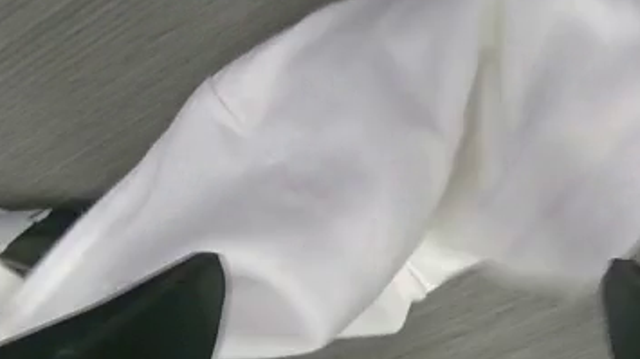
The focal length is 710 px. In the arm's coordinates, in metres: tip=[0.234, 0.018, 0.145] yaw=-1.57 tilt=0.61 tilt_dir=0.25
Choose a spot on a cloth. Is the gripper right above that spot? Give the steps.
Cloth: pixel (518, 121)
Spot straight below the gripper: (467, 151)
Error right in the image ~ 0.017 m
Error up in the image ~ 0.010 m
Image right, in the arm's axes = (cos(yaw), sin(yaw)) = (cos(-1.57), sin(-1.57)) = (0.001, -1.000)
Image up, in the arm's axes = (-sin(yaw), cos(yaw)) = (1.000, 0.001)
Move = error right * image right + error up * image up = 0.017 * (0.001, -1.000) + 0.010 * (1.000, 0.001) = (0.010, -0.017) m
Goal = tip + move = (0.234, 0.018) + (0.010, -0.017) = (0.244, 0.001) m
Length of the move = sqrt(0.010**2 + (-0.017)**2) = 0.01972 m
Lined up (within 0.02 m)? 0.01972 < 0.02, so yes
